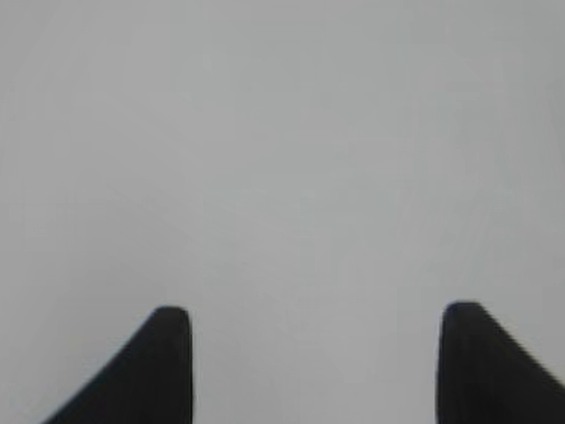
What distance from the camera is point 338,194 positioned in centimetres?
49.0

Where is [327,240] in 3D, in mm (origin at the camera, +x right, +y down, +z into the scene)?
(28, 17, 466)

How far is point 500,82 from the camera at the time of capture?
0.567 metres

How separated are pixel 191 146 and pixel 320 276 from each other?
0.446 feet

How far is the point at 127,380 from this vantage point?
0.096m

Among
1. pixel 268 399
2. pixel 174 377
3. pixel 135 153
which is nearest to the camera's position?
pixel 174 377

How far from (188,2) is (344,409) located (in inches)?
14.75

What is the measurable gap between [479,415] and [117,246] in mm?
381

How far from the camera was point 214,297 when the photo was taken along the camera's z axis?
438 millimetres

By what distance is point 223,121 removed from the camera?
530 millimetres

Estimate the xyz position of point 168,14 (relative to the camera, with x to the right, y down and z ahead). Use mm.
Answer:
(-95, -164, 609)

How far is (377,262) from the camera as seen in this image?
0.456 metres

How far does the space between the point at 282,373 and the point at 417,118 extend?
223 millimetres

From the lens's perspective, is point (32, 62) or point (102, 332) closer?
point (102, 332)

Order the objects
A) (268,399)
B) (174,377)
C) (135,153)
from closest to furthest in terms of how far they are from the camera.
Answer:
(174,377), (268,399), (135,153)

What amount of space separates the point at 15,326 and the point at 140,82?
0.686ft

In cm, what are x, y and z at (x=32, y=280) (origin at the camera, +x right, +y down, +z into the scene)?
(-14.4, 3.9, 44.2)

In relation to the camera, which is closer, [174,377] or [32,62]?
[174,377]

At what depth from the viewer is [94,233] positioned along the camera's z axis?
0.464 m

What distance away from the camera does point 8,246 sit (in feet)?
1.498

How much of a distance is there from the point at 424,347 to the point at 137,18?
1.168 ft

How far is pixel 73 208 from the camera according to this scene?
476mm
